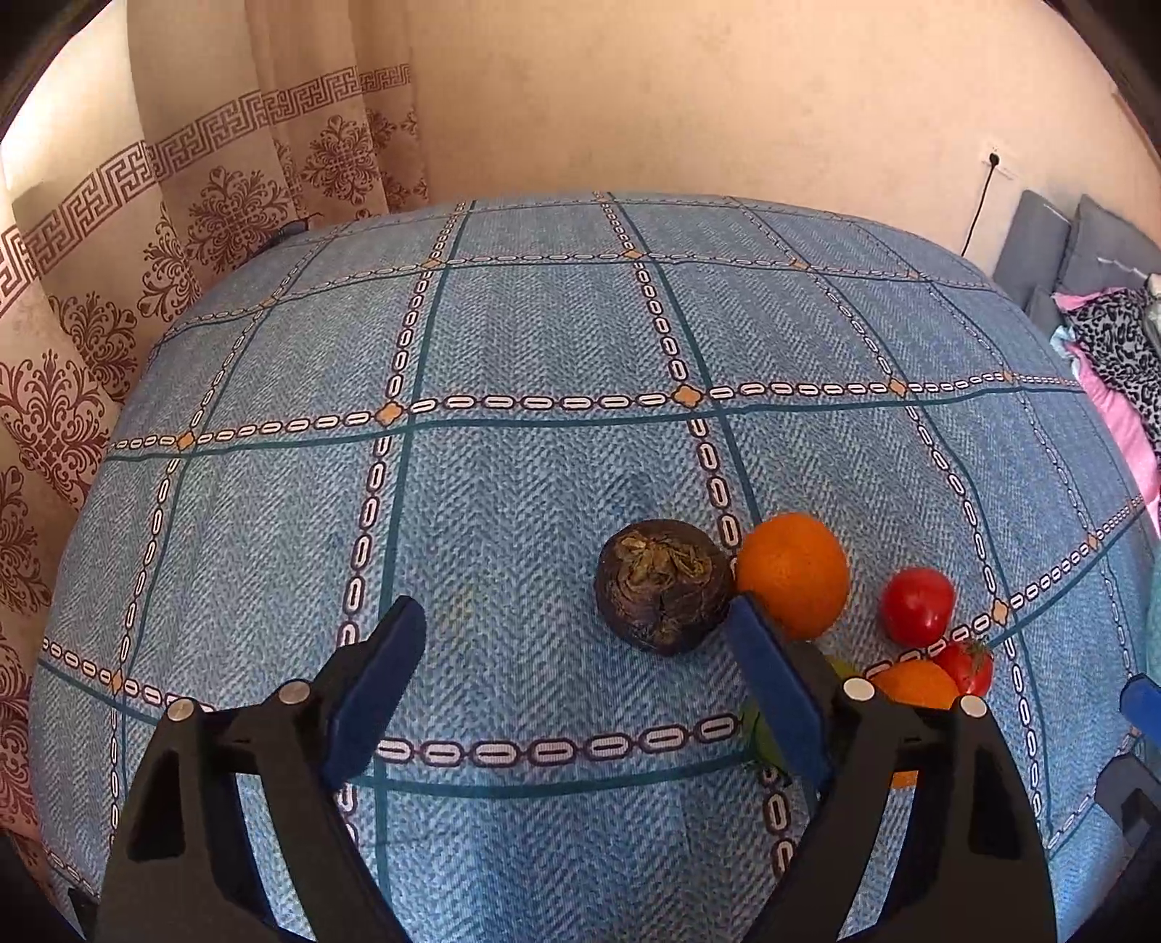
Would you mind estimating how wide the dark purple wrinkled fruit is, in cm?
around 3.8 cm
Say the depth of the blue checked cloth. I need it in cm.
around 20.0 cm
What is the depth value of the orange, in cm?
around 10.6 cm
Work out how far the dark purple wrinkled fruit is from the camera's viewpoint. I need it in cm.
around 11.3 cm
